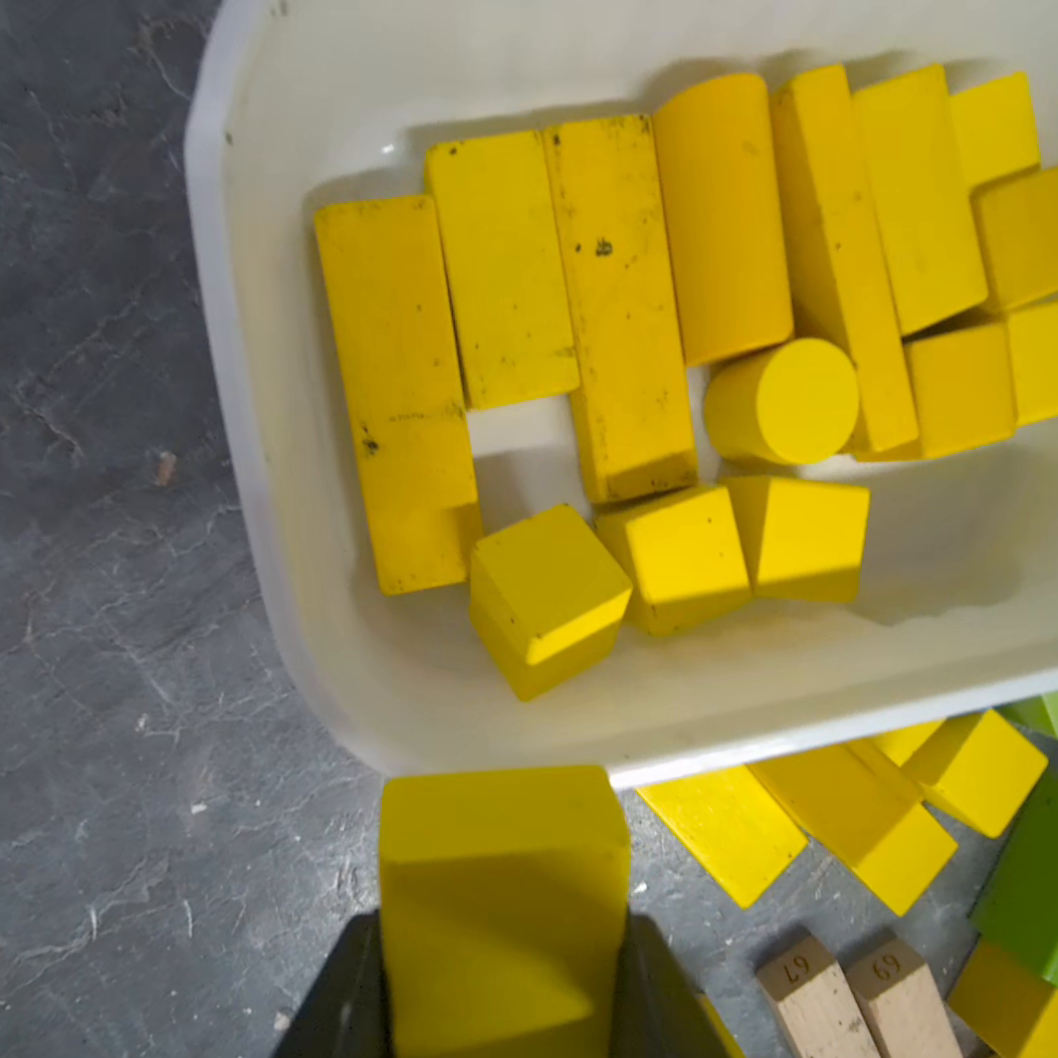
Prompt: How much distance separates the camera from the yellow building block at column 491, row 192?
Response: Maybe 6.5 inches.

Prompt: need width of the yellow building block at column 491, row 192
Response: About 1.1 inches across.

